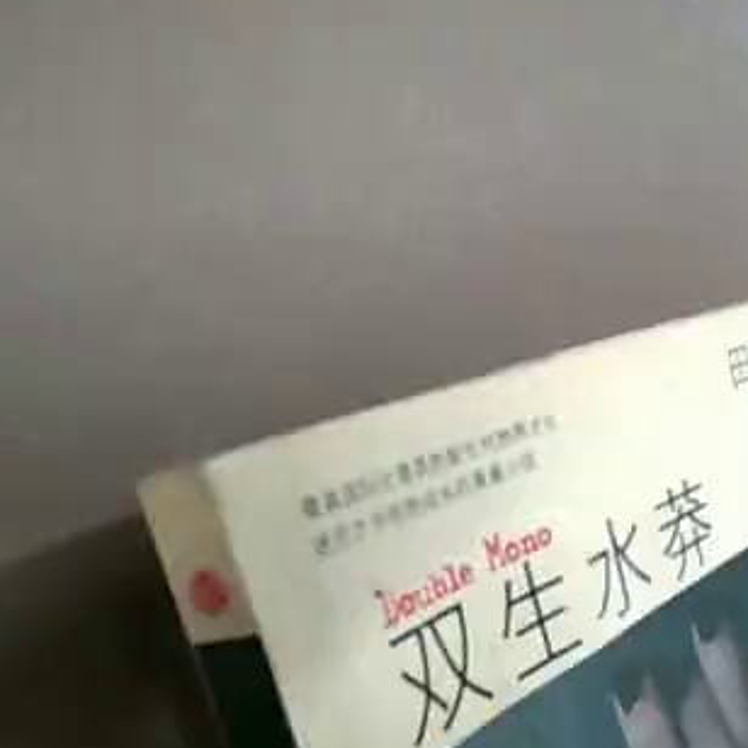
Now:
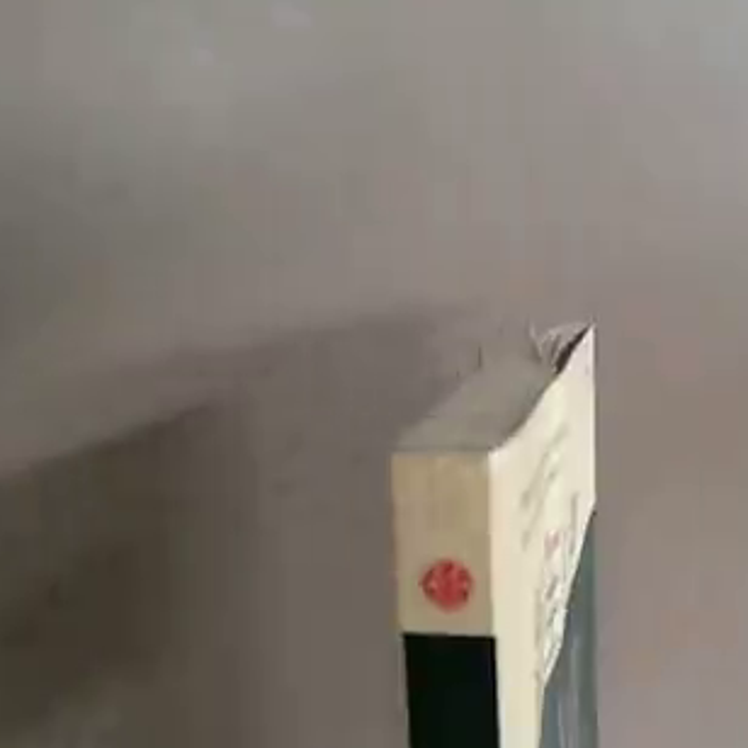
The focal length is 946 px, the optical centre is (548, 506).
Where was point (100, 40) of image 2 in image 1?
out of view
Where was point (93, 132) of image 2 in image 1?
out of view
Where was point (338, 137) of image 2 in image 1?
out of view
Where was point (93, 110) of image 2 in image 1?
out of view
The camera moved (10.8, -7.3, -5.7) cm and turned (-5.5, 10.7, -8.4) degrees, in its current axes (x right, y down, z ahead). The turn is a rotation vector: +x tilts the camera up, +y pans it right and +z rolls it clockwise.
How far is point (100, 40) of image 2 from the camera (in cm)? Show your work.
In image 1: out of view, so can't triangulate
Estimated depth: about 23.9 cm
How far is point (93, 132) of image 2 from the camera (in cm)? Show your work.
In image 1: out of view, so can't triangulate
Estimated depth: about 24.1 cm
